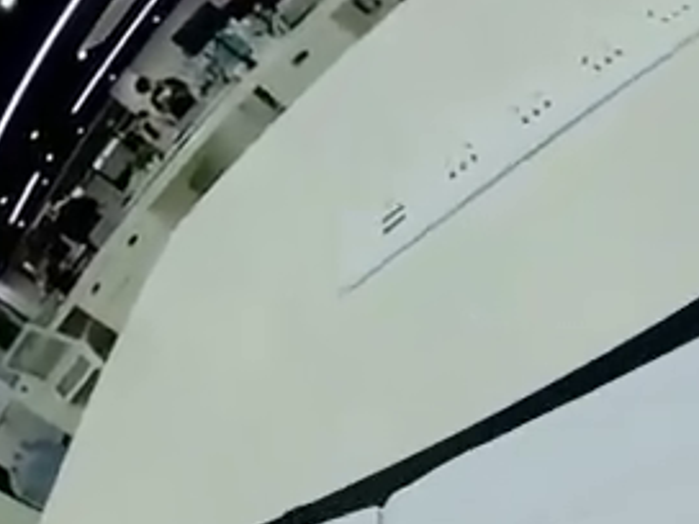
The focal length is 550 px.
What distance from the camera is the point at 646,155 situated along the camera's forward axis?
16.9cm

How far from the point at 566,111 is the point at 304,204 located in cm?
24.0

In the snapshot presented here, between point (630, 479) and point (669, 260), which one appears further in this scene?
point (669, 260)

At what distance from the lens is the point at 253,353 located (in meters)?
0.310

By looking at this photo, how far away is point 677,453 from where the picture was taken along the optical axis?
0.294 ft

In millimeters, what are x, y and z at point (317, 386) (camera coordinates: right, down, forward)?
(-14, 54, 230)

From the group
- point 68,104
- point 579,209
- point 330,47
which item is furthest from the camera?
point 68,104

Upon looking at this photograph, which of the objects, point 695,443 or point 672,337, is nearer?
point 695,443

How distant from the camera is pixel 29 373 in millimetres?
2804

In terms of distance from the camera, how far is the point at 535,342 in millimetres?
154

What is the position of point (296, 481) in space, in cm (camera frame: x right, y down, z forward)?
(-1.9, 8.3, 19.3)

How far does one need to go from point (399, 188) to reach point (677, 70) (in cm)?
16.7

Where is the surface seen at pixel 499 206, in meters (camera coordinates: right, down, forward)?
(0.061, -0.024, 0.217)

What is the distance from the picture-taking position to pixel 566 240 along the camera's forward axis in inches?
6.83

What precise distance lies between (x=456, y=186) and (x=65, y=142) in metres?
5.900

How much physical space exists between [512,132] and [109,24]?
20.264 ft

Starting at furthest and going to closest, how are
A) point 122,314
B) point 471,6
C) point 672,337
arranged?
1. point 122,314
2. point 471,6
3. point 672,337

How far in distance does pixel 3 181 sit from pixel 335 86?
5.541 meters

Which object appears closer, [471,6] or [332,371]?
[332,371]

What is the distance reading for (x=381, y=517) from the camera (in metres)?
0.138

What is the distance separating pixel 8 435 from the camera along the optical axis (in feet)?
11.219

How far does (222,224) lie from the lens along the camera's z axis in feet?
2.100

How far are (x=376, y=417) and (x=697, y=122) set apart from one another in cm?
15.8
